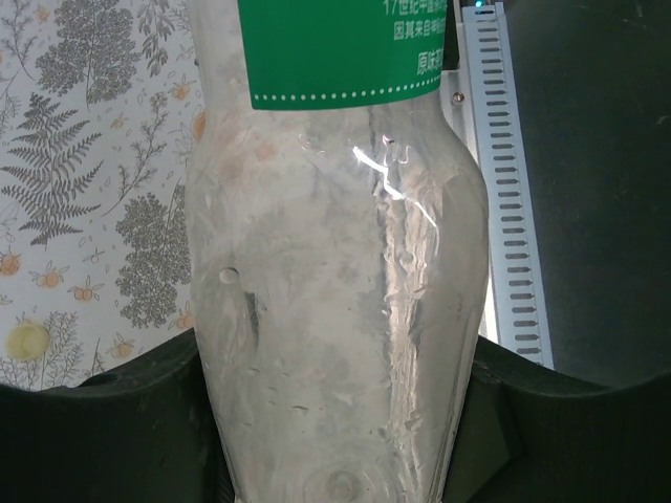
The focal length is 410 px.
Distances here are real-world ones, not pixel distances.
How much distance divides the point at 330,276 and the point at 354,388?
2.2 centimetres

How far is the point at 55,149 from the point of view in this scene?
389 mm

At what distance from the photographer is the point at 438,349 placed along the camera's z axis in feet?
0.253

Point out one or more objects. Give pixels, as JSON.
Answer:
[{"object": "clear bottle", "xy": [336, 263]}]

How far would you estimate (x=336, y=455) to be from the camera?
8.0cm

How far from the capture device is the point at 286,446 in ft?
0.265

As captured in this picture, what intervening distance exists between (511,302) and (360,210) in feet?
0.999

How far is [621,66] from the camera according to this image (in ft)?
1.226

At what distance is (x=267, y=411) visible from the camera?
0.080 metres

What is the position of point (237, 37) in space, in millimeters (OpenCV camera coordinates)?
(-14, -33, 62)

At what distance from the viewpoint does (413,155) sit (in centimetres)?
7.1

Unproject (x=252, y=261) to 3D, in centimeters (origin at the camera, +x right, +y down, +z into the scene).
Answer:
(-1.4, 0.2, 7.3)

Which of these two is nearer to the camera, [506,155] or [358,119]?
[358,119]

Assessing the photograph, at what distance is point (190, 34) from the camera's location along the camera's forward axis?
40.8 centimetres

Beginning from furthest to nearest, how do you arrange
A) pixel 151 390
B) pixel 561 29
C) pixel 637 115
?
pixel 561 29 > pixel 637 115 > pixel 151 390

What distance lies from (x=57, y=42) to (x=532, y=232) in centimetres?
49.6

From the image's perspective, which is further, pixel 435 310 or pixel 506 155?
pixel 506 155

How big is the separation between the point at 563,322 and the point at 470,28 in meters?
0.283
